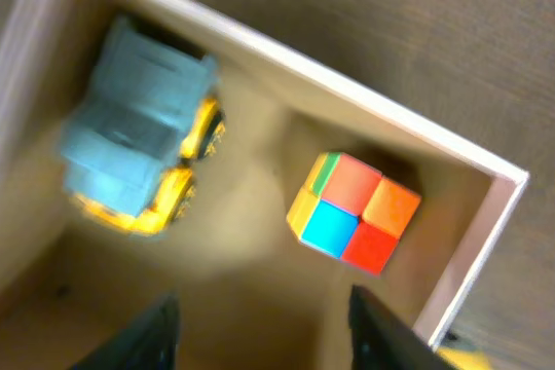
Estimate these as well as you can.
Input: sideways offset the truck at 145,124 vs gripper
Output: Should be 4.9 centimeters to the left.
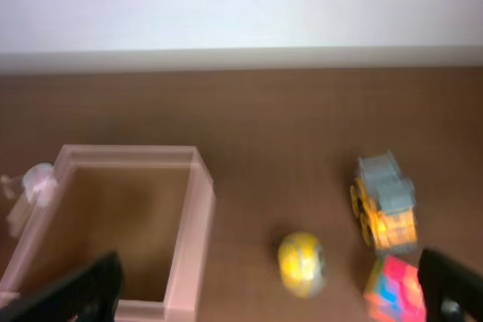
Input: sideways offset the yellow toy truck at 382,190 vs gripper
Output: Should be 14.7 centimeters to the right.
